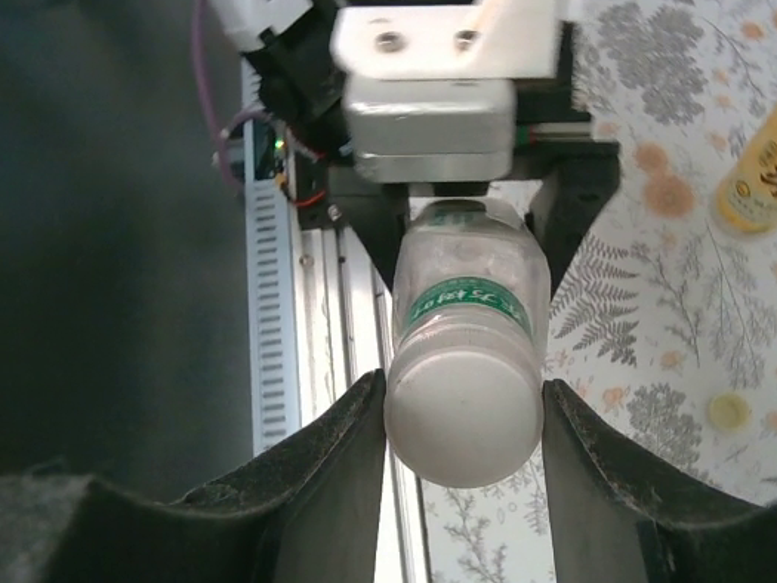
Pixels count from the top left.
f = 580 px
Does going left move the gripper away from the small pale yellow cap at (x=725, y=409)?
Yes
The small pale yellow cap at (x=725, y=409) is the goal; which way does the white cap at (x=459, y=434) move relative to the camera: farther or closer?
Farther
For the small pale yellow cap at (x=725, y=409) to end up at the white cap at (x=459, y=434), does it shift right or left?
Left
